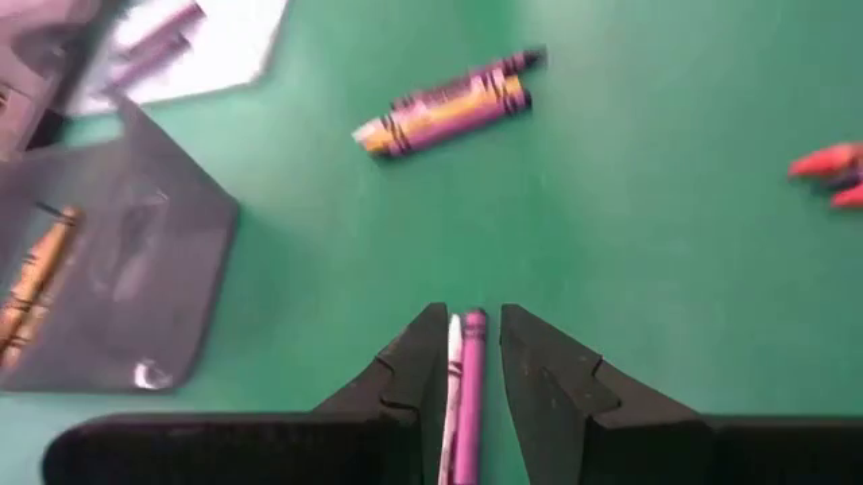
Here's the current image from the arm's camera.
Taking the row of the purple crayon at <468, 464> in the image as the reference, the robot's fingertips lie above it.
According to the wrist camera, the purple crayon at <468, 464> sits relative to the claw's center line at 3 inches down.
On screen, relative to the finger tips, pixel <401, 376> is lower.
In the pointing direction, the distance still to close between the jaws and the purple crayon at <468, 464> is 1 inch.
